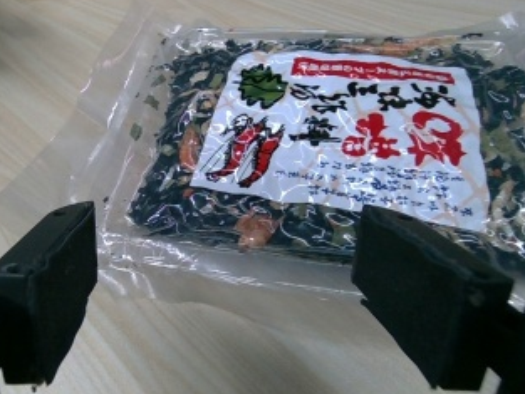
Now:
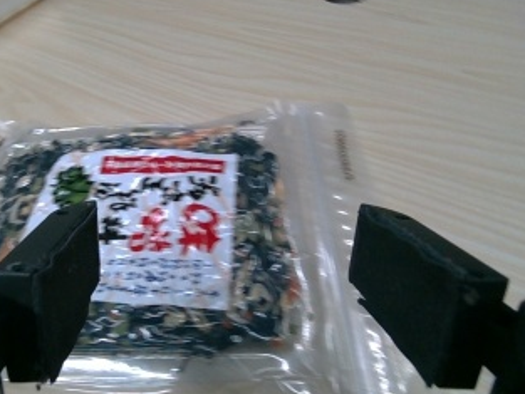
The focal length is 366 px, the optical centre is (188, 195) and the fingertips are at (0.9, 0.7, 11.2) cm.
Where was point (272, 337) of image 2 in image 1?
out of view
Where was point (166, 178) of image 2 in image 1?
[380, 84]
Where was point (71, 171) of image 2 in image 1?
[256, 70]
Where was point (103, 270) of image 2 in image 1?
[314, 172]
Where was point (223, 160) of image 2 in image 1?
[449, 72]
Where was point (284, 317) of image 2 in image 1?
out of view
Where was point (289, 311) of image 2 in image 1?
out of view
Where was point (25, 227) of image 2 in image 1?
[210, 120]
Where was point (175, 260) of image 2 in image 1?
[407, 170]
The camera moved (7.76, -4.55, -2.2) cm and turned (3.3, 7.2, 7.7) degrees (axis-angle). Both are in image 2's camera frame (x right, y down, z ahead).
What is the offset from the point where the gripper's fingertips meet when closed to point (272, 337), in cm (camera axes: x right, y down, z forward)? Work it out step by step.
Match in image 1: out of view, so can't triangulate
Depth by eye ≈ 16.5 cm
Right of the camera = (x − centre x) × depth ÷ focal length = (272 − 188) × 16.5 ÷ 366 = 3.8 cm
Down from the camera = (y − centre y) × depth ÷ focal length = (337 − 195) × 16.5 ÷ 366 = 6.4 cm
Offset = (right, down, depth) − fingertips = (3.8, 6.4, 16.5) − (0.9, 0.7, 11.2) = (2.9, 5.7, 5.3) cm
Is that point where the fingertips would close? no
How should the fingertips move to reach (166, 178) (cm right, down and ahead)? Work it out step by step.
Match in image 1: (380, 84)
Lens distortion: small
With the camera's turn undone = (380, 84) rotated by (-3.3, -7.2, -7.7) degrees = (308, 92)
Shift in x = 308 − 166 = 142 px
Pixels from centre = 308 − 188 = 120 px
Depth = (focal length × move right − pixels from centre × move ahead) ÷ shift = (366 × 7.76 − 120 × (-2.2)) ÷ 142 = (2840.16 − (-264)) ÷ 142 = 3104.16 ÷ 142 = 21.9 cm
Right of the camera = (x − centre x) × depth ÷ focal length = (166 − 188) × 21.9 ÷ 366 = -1.3 cm
Down from the camera = (y − centre y) × depth ÷ focal length = (178 − 195) × 21.9 ÷ 366 = -1.0 cm
Offset = (right, down, depth) − fingertips = (-1.3, -1.0, 21.9) − (0.9, 0.7, 11.2) = (-2.2, -1.7, 10.7) cm
Is that point where the fingertips would close? no
